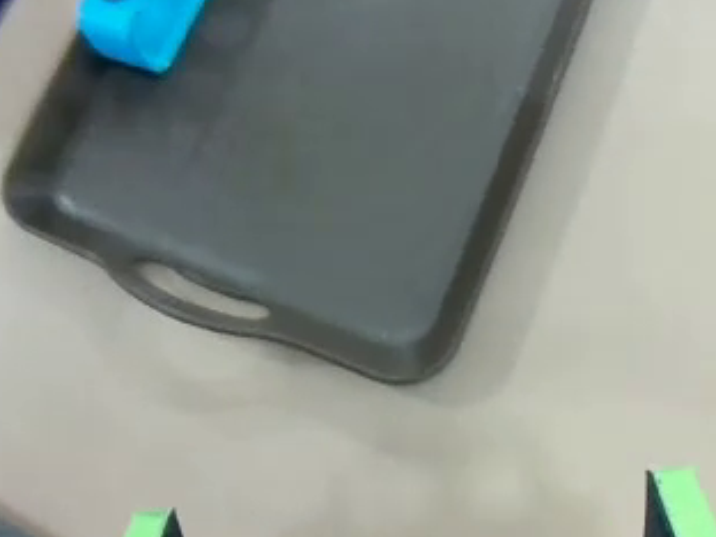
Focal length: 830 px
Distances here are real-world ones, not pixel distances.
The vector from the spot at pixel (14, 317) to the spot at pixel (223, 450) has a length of 16 centimeters.
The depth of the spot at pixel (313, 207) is 47 centimeters.
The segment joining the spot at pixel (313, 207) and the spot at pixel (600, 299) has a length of 17 centimeters.
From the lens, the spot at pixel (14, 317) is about 48 centimeters away.
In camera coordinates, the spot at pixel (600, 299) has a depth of 44 centimeters.
